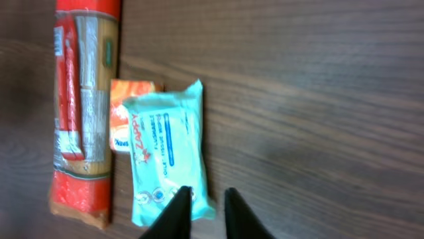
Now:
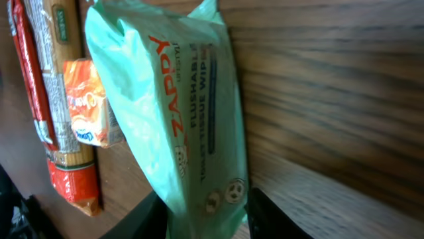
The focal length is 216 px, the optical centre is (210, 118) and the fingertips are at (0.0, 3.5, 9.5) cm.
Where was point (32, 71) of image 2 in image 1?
[72, 86]
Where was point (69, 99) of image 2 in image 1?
[116, 111]
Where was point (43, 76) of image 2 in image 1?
[81, 91]
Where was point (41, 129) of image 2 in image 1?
[71, 138]
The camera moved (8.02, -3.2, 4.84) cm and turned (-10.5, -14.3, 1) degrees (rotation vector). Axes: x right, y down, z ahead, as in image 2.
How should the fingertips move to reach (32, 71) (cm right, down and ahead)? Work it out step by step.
Same point in image 1: (72, 86)
Lens distortion: small
With the camera's turn undone = (72, 86) rotated by (10.5, 14.3, -1) degrees = (134, 52)
Parallax in x = 134 - 32 = 102 px
Pixels from centre = 134 - 210 = -76 px
Depth = (focal length * move right - pixels from centre * move ahead) / parallax = (216 * 8.02 - (-76) * 4.84) / 102 = (1732.32 - (-367.84)) / 102 = 2100.16 / 102 = 20.6 cm
Right of the camera ~ -17.2 cm
Down from the camera ~ -4.6 cm
From the fingertips = (right, down, depth) - fingertips = (-17.2, -4.6, 20.6) - (0.0, 3.5, 9.5) = (-17.2, -8.1, 11.1) cm
Between the fingers? no
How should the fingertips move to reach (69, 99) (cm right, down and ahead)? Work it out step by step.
Same point in image 1: (116, 111)
Lens distortion: small
With the camera's turn undone = (116, 111) rotated by (10.5, 14.3, -1) degrees = (173, 74)
Parallax in x = 173 - 69 = 104 px
Pixels from centre = 173 - 210 = -37 px
Depth = (focal length * move right - pixels from centre * move ahead) / parallax = (216 * 8.02 - (-37) * 4.84) / 104 = (1732.32 - (-179.08)) / 104 = 1911.4 / 104 = 18.4 cm
Right of the camera = (x - centre x) * depth / focal length = (69 - 210) * 18.4 / 216 = -12.0 cm
Down from the camera = (y - centre y) * depth / focal length = (99 - 118) * 18.4 / 216 = -1.6 cm
From the fingertips = (right, down, depth) - fingertips = (-12.0, -1.6, 18.4) - (0.0, 3.5, 9.5) = (-12.0, -5.1, 8.9) cm
Between the fingers? no
